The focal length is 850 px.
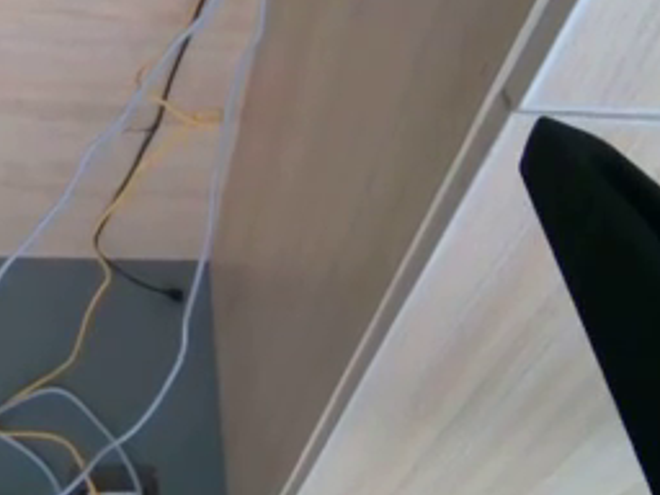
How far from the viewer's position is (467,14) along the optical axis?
463 mm

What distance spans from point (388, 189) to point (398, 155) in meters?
0.03

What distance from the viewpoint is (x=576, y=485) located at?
0.81 meters

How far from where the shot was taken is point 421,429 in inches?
26.88

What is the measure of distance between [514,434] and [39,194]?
2.276 ft

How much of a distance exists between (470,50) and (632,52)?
0.297 ft

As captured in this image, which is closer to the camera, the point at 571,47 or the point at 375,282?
the point at 571,47

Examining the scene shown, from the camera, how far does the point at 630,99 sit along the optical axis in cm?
41.4

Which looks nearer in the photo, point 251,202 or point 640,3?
point 640,3

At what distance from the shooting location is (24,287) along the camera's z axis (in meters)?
1.18

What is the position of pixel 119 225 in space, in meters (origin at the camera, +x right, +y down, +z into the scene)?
(-0.293, -0.028, 1.186)

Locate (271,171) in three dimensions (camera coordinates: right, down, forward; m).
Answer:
(-0.059, -0.075, 0.874)

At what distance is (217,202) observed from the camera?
1170 millimetres

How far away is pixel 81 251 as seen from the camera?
1.22 m

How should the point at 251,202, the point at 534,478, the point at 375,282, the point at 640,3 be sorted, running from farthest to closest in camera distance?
the point at 251,202
the point at 534,478
the point at 375,282
the point at 640,3

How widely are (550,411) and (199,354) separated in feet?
2.01

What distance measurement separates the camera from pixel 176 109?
1022 mm

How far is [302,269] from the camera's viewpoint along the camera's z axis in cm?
76.4

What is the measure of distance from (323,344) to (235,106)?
16.27 inches

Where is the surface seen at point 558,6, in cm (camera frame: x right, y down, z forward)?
(9.4, -10.2, 38.5)

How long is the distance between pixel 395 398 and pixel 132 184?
59.8 cm

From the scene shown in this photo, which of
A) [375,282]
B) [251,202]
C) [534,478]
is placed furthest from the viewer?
[251,202]

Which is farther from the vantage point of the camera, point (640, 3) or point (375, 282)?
point (375, 282)
